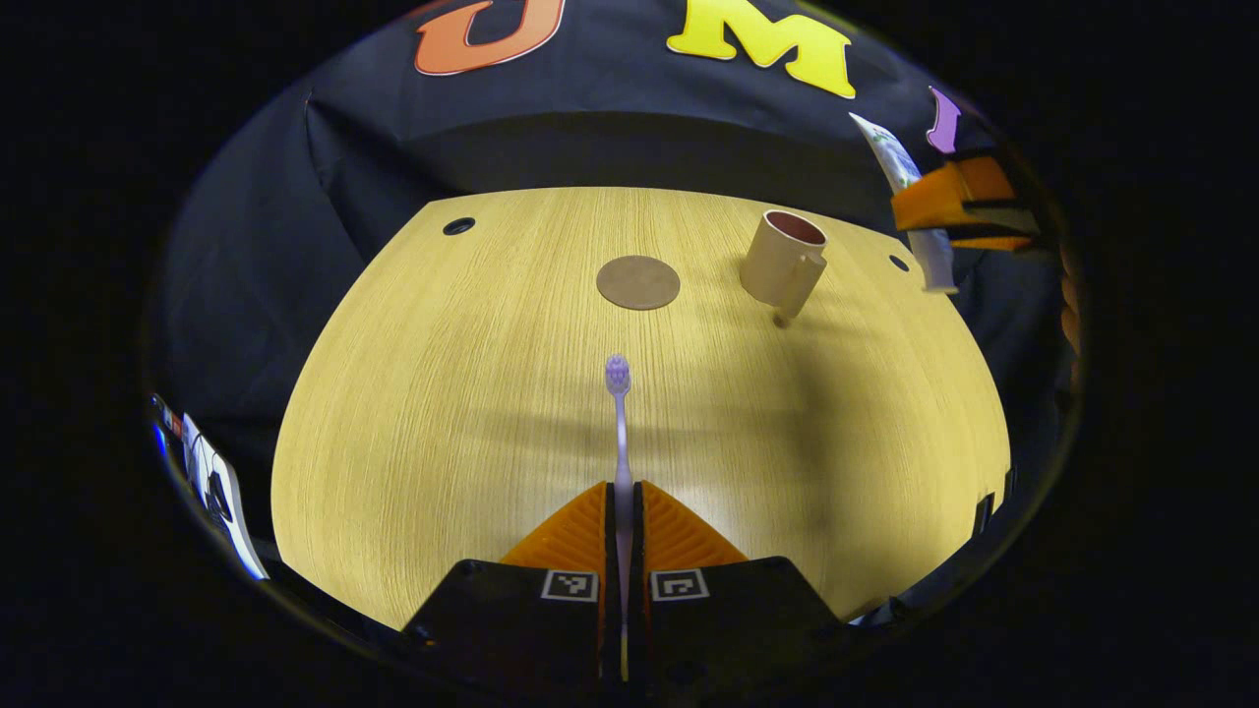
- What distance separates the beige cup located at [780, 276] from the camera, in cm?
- 27.5 centimeters
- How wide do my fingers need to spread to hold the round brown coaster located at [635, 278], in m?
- 0.087 meters
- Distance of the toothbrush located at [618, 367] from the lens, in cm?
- 16.7 centimeters
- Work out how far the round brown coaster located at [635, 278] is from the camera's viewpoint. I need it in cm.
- 31.7 centimeters
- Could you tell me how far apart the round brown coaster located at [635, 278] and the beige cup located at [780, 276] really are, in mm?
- 150 millimeters
